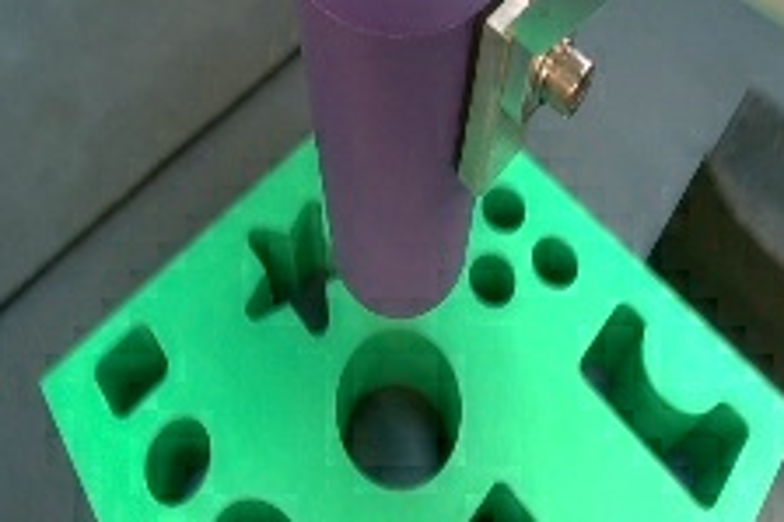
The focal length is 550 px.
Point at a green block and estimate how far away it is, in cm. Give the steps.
Position in the image: (621, 457)
Opposite edges: (47, 388), (775, 388)
Apparent size = 775 − 47 = 728 px
Real size ≈ 31.1 cm
Depth = focal length × real size ÷ apparent size = 550 × 31.1 ÷ 728 = 23.5 cm
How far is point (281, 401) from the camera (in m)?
0.231
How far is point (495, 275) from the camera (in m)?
0.270
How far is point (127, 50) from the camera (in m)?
0.333
